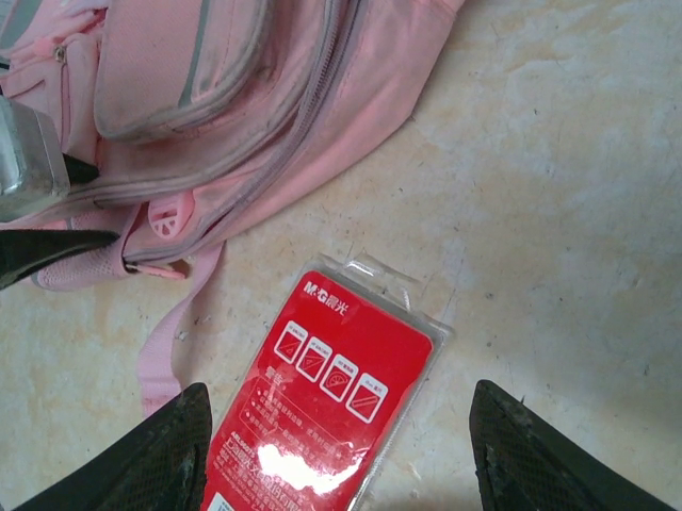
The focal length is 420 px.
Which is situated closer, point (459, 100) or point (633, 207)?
point (633, 207)

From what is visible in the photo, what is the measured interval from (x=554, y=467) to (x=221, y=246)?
23.2 cm

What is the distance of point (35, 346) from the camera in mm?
347

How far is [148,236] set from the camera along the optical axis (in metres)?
0.27

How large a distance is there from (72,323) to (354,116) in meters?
0.28

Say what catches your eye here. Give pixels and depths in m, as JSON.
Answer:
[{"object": "bag", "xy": [213, 96], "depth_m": 0.204}, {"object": "red blister pack", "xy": [320, 415], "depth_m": 0.195}]

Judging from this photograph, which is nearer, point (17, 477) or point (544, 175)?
point (544, 175)

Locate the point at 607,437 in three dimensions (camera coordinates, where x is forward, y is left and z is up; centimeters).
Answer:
(14.7, -9.5, -6.5)

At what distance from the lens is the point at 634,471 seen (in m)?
0.14

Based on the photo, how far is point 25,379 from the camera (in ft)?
1.13

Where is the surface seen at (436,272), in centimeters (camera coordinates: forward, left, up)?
(19.4, -4.4, -0.8)

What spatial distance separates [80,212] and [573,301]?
29.5 centimetres

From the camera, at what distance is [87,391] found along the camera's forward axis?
30.0 cm

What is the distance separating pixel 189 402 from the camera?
0.272ft

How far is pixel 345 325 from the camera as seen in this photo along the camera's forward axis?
7.97 inches

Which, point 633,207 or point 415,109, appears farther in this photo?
point 415,109

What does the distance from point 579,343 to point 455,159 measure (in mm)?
99

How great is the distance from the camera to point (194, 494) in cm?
8.7
